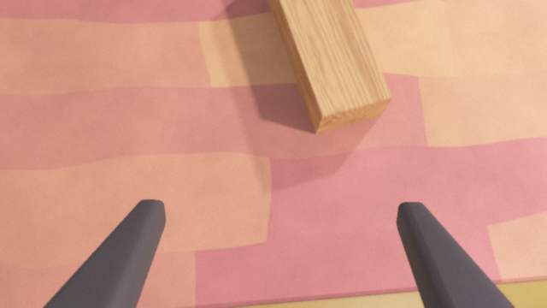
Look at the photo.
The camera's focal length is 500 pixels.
Q1. To get my fingers lined up with the spot at pixel (423, 9), which way and how far do I move sideways? [cm] Round it.
A1. Right: 11 cm

Q2. Find the distance between the spot at pixel (232, 127) and the camera. [cm] Round it.
A2. Roughly 34 cm

Q3. Is the gripper's aim off the spot at pixel (232, 127) by no more than 4 cm?
A3. No

Q4. How far do I need to slide sideways to line up with the block? [cm] Round it.
A4. Right: 3 cm

Q5. From the jaws, how far left or right is the spot at pixel (535, 220)? [cm] Round it.
A5. Right: 17 cm

Q6. up or down, gripper frame, gripper line to the spot at pixel (535, 220), how far
[cm] Round it.
A6. Down: 11 cm

Q7. how far forward along the approach axis is the spot at pixel (535, 220) relative to the finger tips
[cm] Round it.
A7. Roughly 16 cm

Q8. How far in the gripper's pointing direction does the block lie beyond the fingertips? [cm] Round it.
A8. Roughly 20 cm

